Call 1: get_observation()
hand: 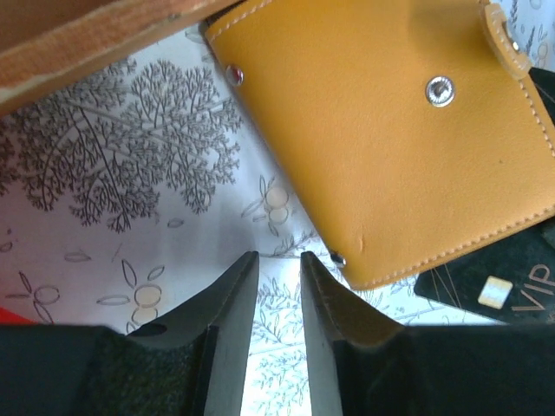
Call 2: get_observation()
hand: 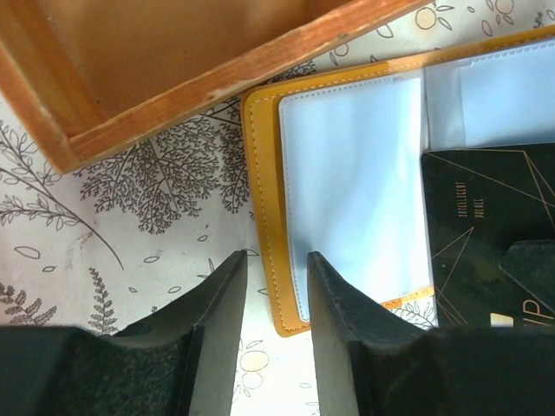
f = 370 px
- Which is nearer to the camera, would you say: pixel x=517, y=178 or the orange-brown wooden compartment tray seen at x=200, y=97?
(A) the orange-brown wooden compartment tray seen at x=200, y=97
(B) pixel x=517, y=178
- (A)
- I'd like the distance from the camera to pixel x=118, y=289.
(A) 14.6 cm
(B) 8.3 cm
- (A)
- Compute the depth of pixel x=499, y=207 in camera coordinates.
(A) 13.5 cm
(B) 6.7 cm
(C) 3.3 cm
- (A)
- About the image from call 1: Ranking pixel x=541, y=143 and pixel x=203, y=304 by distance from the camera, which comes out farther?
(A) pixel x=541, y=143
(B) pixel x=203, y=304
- (A)
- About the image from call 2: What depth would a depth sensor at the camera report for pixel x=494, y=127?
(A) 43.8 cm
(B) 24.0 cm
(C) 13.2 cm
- (C)
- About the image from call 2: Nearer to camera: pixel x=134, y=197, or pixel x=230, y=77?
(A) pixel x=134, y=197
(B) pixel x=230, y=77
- (B)
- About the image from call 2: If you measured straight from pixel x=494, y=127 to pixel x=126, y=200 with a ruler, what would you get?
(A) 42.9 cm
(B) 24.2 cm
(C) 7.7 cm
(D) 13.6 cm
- (D)
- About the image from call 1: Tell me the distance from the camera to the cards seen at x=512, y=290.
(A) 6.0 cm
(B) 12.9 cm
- (B)
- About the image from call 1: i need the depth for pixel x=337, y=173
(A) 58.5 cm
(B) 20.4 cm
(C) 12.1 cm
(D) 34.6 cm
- (C)
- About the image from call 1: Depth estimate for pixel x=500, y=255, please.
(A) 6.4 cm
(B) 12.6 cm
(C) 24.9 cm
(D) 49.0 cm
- (B)
